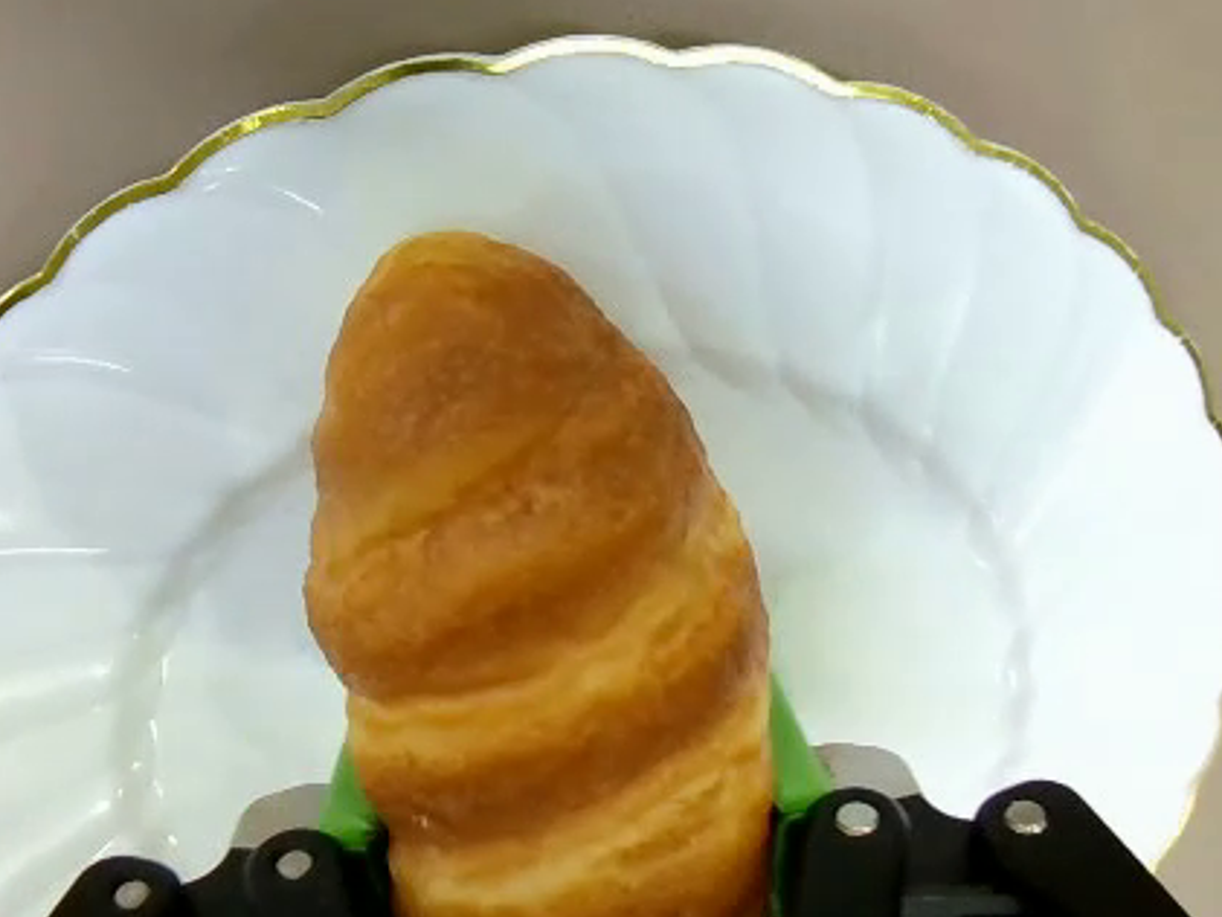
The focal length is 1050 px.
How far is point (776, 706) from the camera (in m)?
0.12
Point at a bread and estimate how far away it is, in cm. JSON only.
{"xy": [523, 625], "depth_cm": 10.2}
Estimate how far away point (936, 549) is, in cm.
14.1
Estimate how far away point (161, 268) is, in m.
0.12
